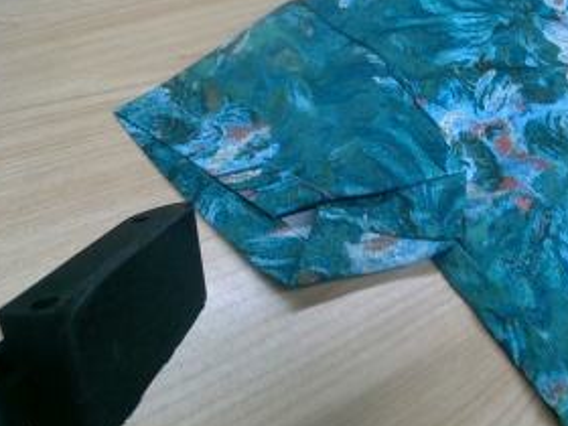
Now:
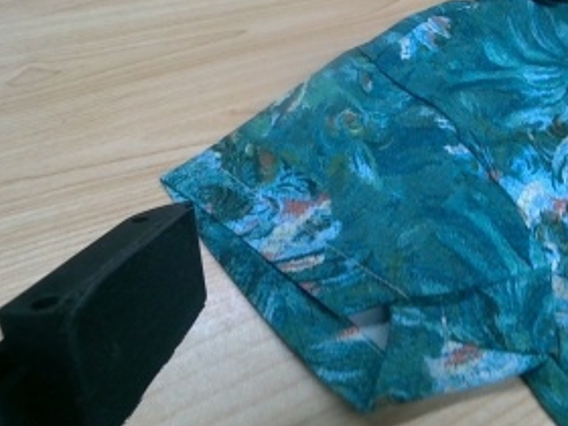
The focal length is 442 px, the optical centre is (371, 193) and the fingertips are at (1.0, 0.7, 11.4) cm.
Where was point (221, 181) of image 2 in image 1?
[170, 112]
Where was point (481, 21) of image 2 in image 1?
out of view
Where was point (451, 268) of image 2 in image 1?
[373, 175]
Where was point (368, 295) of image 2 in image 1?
[297, 196]
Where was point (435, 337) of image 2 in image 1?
[355, 228]
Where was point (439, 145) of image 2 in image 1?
[368, 76]
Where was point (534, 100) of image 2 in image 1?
[462, 41]
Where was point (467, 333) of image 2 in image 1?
[385, 225]
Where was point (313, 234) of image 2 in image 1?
[253, 153]
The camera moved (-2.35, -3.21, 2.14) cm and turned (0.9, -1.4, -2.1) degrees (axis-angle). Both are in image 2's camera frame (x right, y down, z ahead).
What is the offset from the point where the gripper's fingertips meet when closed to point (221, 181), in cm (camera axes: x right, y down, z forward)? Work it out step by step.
Same point in image 1: (170, 112)
Lens distortion: small
Corrected for the turn = (170, 112) rotated by (-0.9, 1.4, 2.1) degrees = (186, 113)
Parallax in y = 113 - 181 = -68 px
Pixels from centre = 113 - 193 = -80 px
Depth = (focal length * move down - pixels from centre * move ahead) / parallax = (442 * (-3.21) - (-80) * 2.14) / (-68) = (-1418.82 - (-171.2)) / (-68) = -1247.62 / (-68) = 18.3 cm
Right of the camera = (x - centre x) * depth / focal length = (221 - 371) * 18.3 / 442 = -6.2 cm
Down from the camera = (y - centre y) * depth / focal length = (181 - 193) * 18.3 / 442 = -0.5 cm
From the fingertips = (right, down, depth) - fingertips = (-6.2, -0.5, 18.3) - (1.0, 0.7, 11.4) = (-7.2, -1.2, 6.9) cm
Between the fingers? no
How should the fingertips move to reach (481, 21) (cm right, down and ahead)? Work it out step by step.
Same point in image 1: out of view, so can't triangulate
Depth: about 24.6 cm
Right of the camera = (x - centre x) * depth / focal length = (481 - 371) * 24.6 / 442 = 6.1 cm
Down from the camera = (y - centre y) * depth / focal length = (21 - 193) * 24.6 / 442 = -9.6 cm
From the fingertips = (right, down, depth) - fingertips = (6.1, -9.6, 24.6) - (1.0, 0.7, 11.4) = (5.1, -10.3, 13.2) cm
Between the fingers? no
